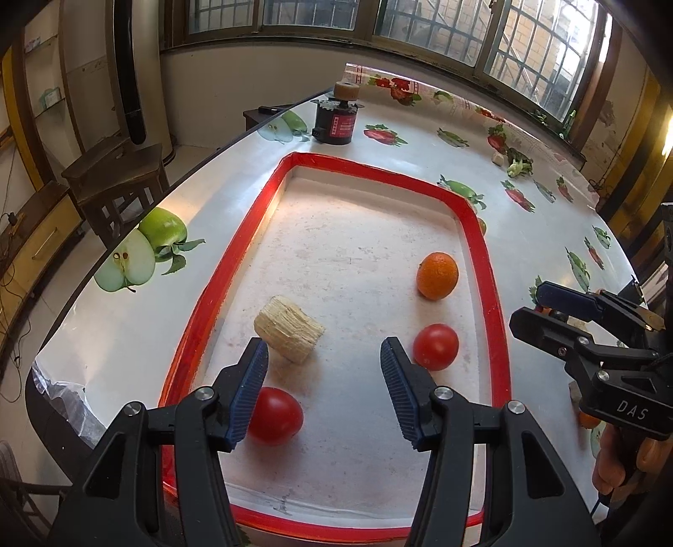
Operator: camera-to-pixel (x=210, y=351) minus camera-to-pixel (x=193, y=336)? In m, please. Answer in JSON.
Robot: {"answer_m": 0.020}
